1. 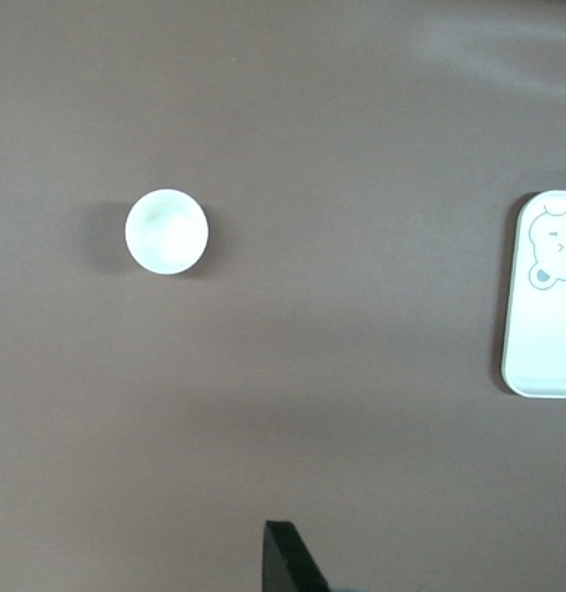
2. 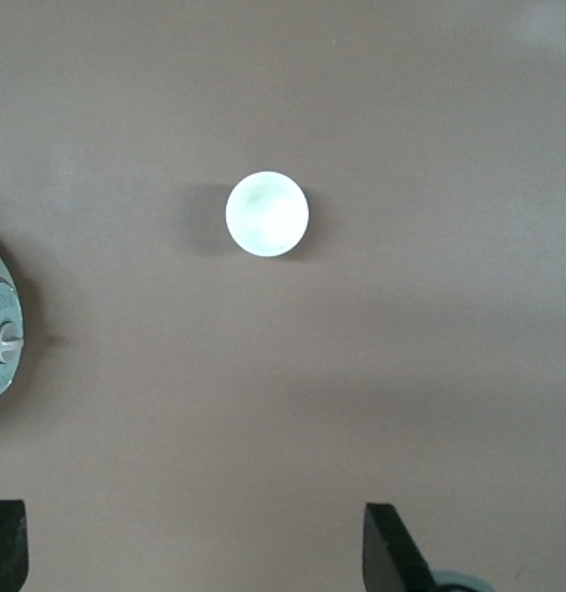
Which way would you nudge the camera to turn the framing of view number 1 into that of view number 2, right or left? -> left
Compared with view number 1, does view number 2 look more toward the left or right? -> left
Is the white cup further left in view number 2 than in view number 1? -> no
